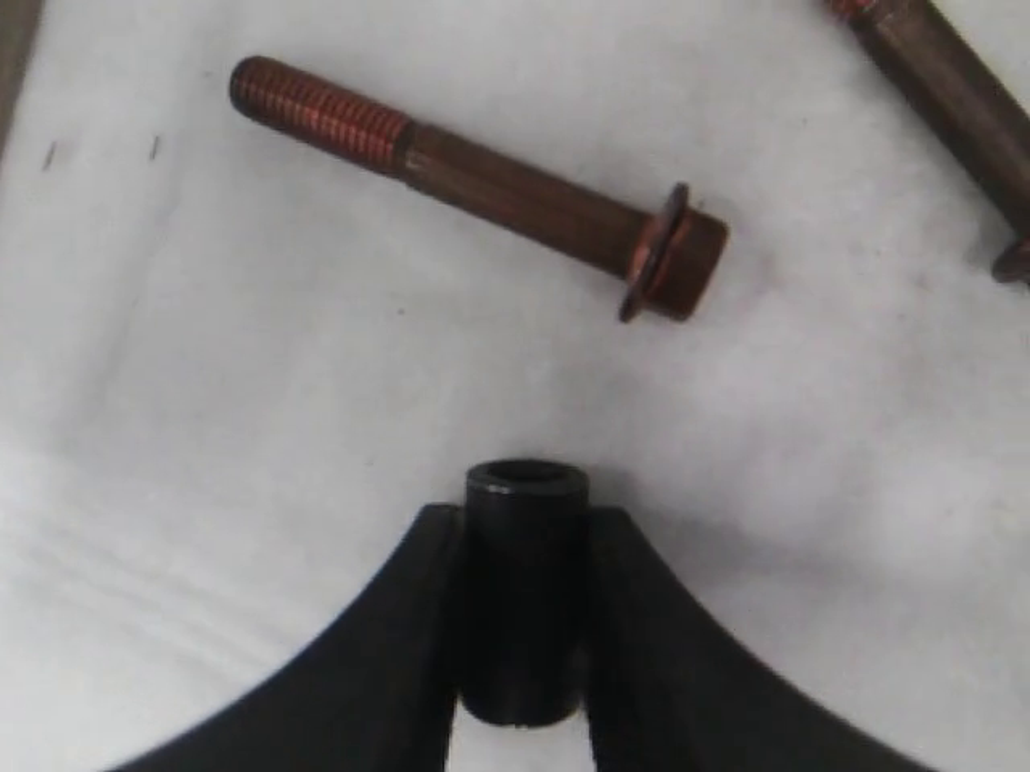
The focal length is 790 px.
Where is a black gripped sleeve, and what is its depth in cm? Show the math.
Location: (527, 610)
Edges: (521, 727), (528, 459)
Size in the image = √((528 - 521)² + (727 - 459)²) = 268 px
Actual size ≈ 3.6 cm
Depth = focal length · actual size / size in the image = 790 · 3.6 / 268 = 10.6 cm
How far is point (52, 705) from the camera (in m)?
0.133
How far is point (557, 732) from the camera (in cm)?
12.5
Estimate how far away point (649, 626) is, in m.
0.083
